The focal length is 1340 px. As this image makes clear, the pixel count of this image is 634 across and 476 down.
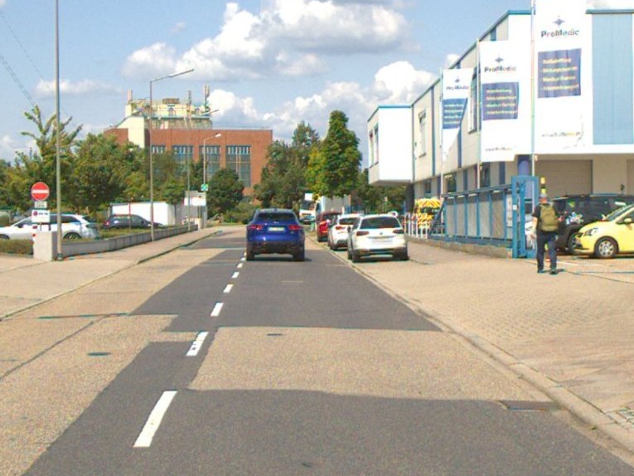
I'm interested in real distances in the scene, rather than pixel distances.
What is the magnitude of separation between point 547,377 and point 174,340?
18.8 ft

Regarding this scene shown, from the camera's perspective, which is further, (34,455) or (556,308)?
(556,308)

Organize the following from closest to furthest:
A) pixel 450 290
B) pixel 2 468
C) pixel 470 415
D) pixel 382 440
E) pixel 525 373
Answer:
pixel 2 468 → pixel 382 440 → pixel 470 415 → pixel 525 373 → pixel 450 290

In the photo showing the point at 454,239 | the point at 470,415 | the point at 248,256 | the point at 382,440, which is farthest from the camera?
the point at 454,239

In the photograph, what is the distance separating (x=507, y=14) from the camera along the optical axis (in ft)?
214

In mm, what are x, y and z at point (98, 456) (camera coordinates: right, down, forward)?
(-1471, 1398, 8984)

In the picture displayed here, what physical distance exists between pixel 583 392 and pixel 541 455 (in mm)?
3185

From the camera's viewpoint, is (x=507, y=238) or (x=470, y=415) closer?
(x=470, y=415)

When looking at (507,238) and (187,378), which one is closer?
(187,378)

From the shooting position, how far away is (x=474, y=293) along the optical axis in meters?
25.9

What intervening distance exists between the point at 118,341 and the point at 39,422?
6.96m

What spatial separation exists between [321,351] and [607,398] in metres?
4.94

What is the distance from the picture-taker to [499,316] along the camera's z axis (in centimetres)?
2067

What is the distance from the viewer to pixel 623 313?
62.5 feet

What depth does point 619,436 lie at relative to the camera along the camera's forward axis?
10.3m

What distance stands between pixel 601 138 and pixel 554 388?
2133 inches

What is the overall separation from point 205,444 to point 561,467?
2427 millimetres

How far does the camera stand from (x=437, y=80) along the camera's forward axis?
58009 millimetres

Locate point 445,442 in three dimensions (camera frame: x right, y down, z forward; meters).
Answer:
(0.93, 1.41, 9.73)

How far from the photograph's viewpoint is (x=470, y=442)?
391 inches

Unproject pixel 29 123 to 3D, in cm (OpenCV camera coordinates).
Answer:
(-1134, -429, 5242)

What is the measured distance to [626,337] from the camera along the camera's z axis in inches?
636

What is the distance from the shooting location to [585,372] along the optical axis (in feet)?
44.2
